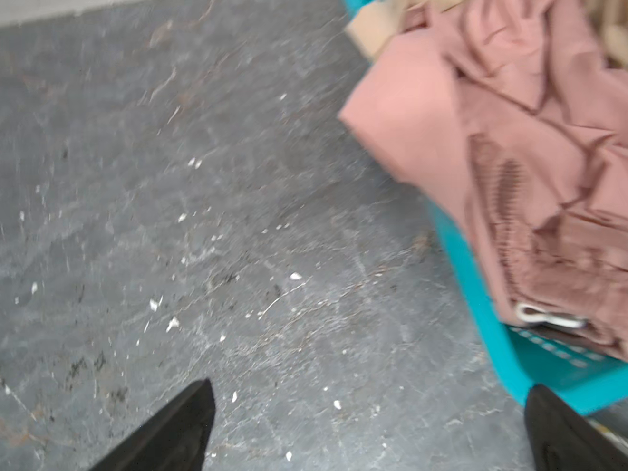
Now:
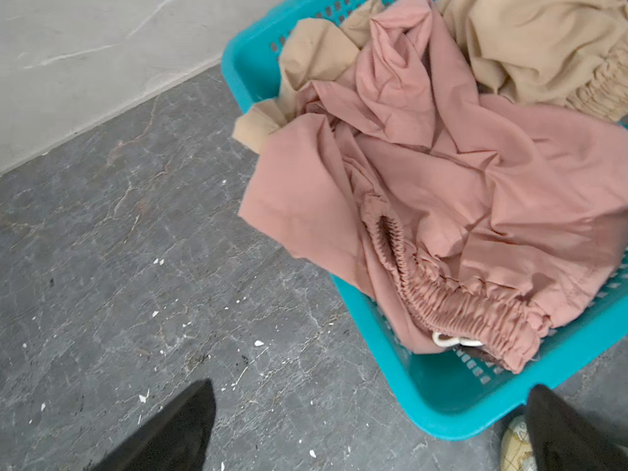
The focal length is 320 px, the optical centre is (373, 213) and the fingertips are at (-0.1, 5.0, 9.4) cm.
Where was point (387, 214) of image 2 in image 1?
[514, 159]
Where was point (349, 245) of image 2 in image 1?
[462, 183]
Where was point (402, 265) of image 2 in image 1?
[510, 220]
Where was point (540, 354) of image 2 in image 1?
out of view
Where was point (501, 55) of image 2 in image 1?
out of view
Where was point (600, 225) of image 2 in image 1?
out of view
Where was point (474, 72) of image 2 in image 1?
[605, 42]
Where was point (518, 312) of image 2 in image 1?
out of view
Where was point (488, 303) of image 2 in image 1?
[605, 282]
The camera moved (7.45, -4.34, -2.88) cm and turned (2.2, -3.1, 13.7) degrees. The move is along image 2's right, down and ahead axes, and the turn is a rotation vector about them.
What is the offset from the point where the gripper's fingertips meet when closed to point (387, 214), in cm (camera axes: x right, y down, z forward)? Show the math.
Same point in image 1: (514, 159)
Lens distortion: small
Without the rotation = (514, 159) rotated by (-2.2, 3.1, -13.7) degrees = (518, 136)
Shift in x = 518 - 387 = 131 px
Pixels from centre = 518 - 373 = 145 px
Depth = (focal length × move right - pixels from centre × move ahead) / shift = (320 × 7.45 - 145 × (-2.88)) / 131 = (2384 - (-417.6)) / 131 = 2801.6 / 131 = 21.4 cm
Right of the camera = (x - centre x) × depth / focal length = (387 - 373) × 21.4 / 320 = 0.9 cm
Down from the camera = (y - centre y) × depth / focal length = (214 - 213) × 21.4 / 320 = 0.1 cm
From the fingertips = (right, down, depth) - fingertips = (0.9, 0.1, 21.4) - (-0.1, 5.0, 9.4) = (1.0, -4.9, 12.0) cm
Would closing now pinch that exact spot? no
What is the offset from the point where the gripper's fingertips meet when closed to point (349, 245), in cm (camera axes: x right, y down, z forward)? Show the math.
Same point in image 1: (462, 183)
Lens distortion: small
Without the rotation = (462, 183) rotated by (-2.2, 3.1, -13.7) degrees = (472, 172)
Shift in x = 472 - 349 = 123 px
Pixels from centre = 472 - 373 = 99 px
Depth = (focal length × move right - pixels from centre × move ahead) / shift = (320 × 7.45 - 99 × (-2.88)) / 123 = (2384 - (-285.12)) / 123 = 2669.12 / 123 = 21.7 cm
Right of the camera ≈ -1.6 cm
Down from the camera ≈ 2.0 cm
From the fingertips = (right, down, depth) - fingertips = (-1.6, 2.0, 21.7) - (-0.1, 5.0, 9.4) = (-1.5, -3.0, 12.3) cm
Would closing now pinch that exact spot? no
